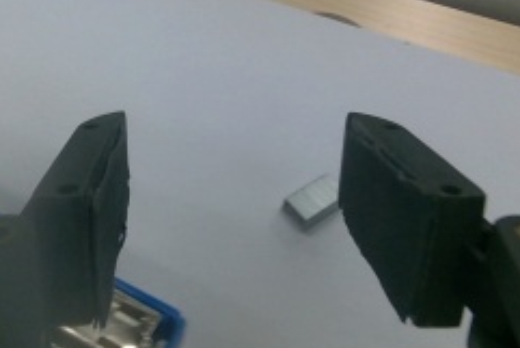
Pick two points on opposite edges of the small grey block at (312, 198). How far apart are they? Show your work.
Actual size ≈ 1.4 cm
Opposite edges: (305, 187), (325, 218)
Apparent size = √((325 - 305)² + (218 - 187)²) = 37 px
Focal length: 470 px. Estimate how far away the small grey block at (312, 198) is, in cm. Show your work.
Distance from the camera = focal length × actual size / apparent size = 470 × 1.4 / 37 = 17.8 cm
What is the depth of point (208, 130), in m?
0.22
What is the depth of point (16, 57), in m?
0.25
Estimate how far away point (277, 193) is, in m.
0.20
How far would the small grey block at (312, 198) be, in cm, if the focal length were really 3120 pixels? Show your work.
Distance from the camera = focal length × actual size / apparent size = 3120 × 1.4 / 37 = 118.1 cm
